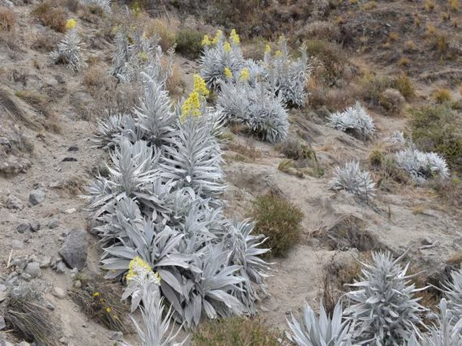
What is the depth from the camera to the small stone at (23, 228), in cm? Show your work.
Edges: (16, 229), (29, 229)
Physical size parallel to the image plane ≈ 11.0 cm
Size in the image = 29 − 16 = 13 px
Focal length ≈ 450 px
Distance = focal length × physical size ÷ size in the image = 450 × 11.0 ÷ 13 = 380.8 cm
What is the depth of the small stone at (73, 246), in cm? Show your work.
Edges: (78, 228), (78, 270)
Physical size parallel to the image plane ≈ 32.8 cm
Size in the image = 270 − 228 = 42 px
Distance = focal length × physical size ÷ size in the image = 450 × 32.8 ÷ 42 = 351.4 cm
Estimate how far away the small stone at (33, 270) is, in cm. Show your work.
Edges: (24, 269), (40, 269)
Physical size parallel to the image plane ≈ 11.7 cm
Size in the image = 40 − 24 = 16 px
Distance = focal length × physical size ÷ size in the image = 450 × 11.7 ÷ 16 = 329.1 cm
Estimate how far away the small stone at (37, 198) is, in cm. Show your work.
Edges: (28, 197), (45, 197)
Physical size parallel to the image plane ≈ 15.0 cm
Size in the image = 45 − 28 = 17 px
Distance = focal length × physical size ÷ size in the image = 450 × 15.0 ÷ 17 = 397.1 cm
